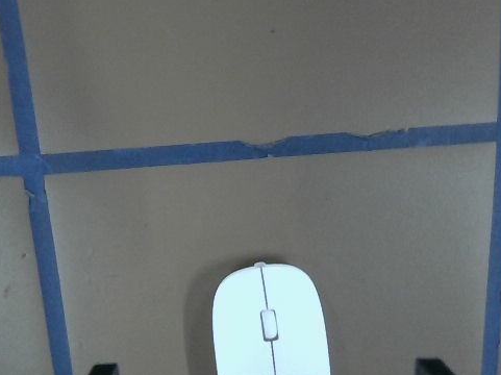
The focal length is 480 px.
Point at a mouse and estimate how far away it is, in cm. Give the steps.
Pixel: (269, 324)
Endpoints: (216, 361), (327, 350)
Span in pixels = √((327 - 216)² + (361 - 350)²) = 112 px
Actual span ≈ 5.6 cm
Depth = focal length × actual span / span in pixels = 480 × 5.6 / 112 = 24.0 cm
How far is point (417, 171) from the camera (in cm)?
25.1
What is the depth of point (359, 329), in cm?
26.8
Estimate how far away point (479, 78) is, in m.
0.242
